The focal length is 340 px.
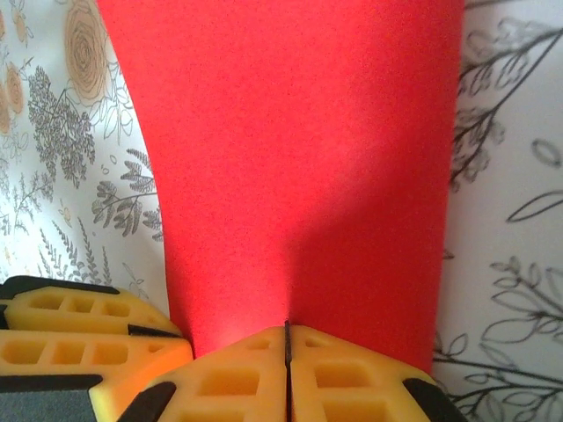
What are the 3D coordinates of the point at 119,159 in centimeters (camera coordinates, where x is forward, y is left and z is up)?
(14.0, 6.7, 2.1)

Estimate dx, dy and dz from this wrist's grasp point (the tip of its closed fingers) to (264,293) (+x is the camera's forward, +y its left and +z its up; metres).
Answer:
(0.004, 0.007, 0.012)

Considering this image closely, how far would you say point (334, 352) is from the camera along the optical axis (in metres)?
0.073

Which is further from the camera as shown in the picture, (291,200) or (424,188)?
(291,200)

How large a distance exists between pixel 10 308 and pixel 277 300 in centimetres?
9.2

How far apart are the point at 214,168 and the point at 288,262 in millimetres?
36

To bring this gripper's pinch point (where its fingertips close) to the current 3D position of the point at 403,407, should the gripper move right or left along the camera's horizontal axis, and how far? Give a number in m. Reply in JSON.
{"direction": "right", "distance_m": 0.018}

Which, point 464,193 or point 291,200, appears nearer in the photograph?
point 464,193

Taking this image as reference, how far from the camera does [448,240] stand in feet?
0.210

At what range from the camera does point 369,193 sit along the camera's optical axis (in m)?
0.070

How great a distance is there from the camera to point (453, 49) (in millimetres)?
57

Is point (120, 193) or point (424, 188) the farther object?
point (120, 193)

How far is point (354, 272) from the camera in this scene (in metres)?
0.076

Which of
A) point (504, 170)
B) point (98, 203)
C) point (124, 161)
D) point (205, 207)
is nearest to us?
point (504, 170)

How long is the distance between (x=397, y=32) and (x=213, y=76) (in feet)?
0.171

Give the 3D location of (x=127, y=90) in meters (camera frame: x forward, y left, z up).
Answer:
(0.126, 0.058, 0.045)

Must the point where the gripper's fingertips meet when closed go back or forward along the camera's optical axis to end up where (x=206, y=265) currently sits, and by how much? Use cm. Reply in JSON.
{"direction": "forward", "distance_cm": 1.9}

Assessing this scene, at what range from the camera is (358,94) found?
67 millimetres

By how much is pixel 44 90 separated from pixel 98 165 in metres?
0.066

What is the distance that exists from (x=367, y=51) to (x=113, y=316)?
12.0cm

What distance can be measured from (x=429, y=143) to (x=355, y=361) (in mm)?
45

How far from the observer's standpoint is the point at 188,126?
0.105 meters

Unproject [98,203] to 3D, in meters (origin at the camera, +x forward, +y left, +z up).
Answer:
(0.161, 0.088, 0.003)

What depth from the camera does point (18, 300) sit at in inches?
4.64

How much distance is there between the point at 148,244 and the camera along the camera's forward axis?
0.137 meters

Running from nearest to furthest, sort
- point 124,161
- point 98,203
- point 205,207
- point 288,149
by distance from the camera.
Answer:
point 288,149 < point 205,207 < point 124,161 < point 98,203

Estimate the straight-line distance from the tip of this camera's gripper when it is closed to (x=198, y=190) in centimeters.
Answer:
5.3
